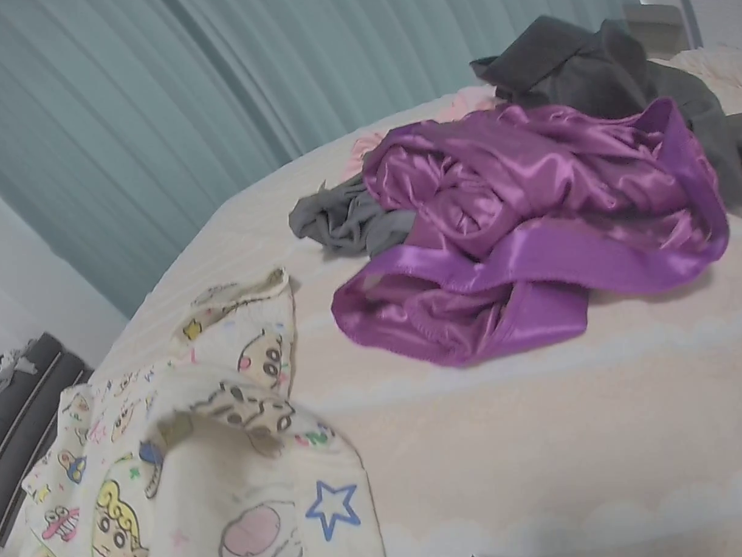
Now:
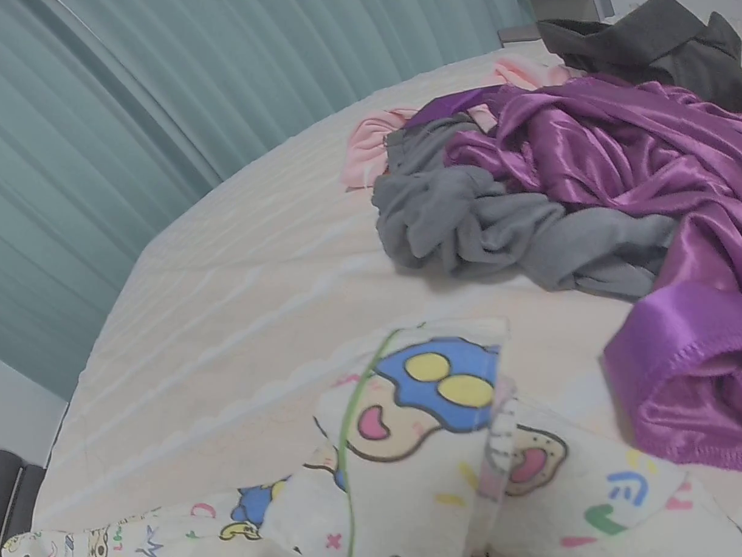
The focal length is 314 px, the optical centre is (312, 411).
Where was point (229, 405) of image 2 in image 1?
hidden
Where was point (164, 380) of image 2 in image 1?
[192, 300]
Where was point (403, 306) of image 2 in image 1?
[307, 269]
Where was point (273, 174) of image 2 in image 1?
[324, 162]
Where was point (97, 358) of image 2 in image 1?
[161, 285]
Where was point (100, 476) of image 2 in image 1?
[139, 352]
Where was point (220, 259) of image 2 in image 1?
[256, 227]
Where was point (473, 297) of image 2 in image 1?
[336, 265]
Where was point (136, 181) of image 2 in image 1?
[226, 143]
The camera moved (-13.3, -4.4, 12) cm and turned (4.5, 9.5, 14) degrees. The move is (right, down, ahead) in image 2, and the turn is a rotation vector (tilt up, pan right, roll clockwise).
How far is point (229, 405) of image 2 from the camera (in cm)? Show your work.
Same point in image 1: hidden, so can't triangulate
Depth ≈ 20.5 cm
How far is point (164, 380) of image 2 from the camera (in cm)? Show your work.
Same point in image 1: (192, 300)
Lens distortion: too large to triangulate
Depth ≈ 27.9 cm
